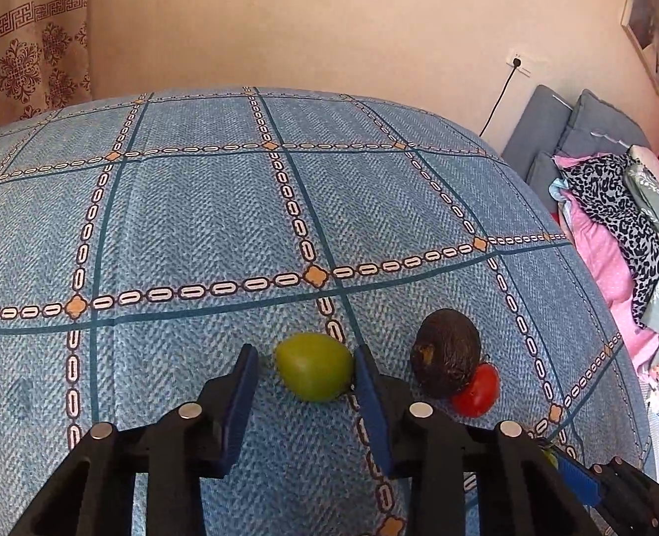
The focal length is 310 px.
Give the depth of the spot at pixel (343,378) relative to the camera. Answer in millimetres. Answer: I'd estimate 114 mm.
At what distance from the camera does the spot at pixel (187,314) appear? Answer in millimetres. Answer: It's about 129 mm away.
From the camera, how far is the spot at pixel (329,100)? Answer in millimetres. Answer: Maybe 329 mm.
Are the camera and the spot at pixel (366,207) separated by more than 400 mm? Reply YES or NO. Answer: NO.
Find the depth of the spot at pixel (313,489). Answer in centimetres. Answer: Maybe 9.8 cm.
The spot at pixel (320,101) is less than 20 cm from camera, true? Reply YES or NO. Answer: NO.
